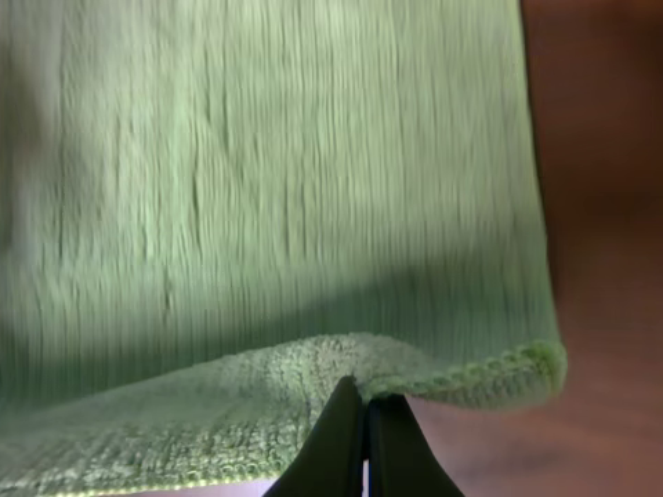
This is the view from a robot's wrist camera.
- farther from viewpoint pixel 347,435 vs pixel 655,116: Pixel 655,116
- range to pixel 580,225: 17.5cm
- pixel 533,464 camera distance: 17.3cm
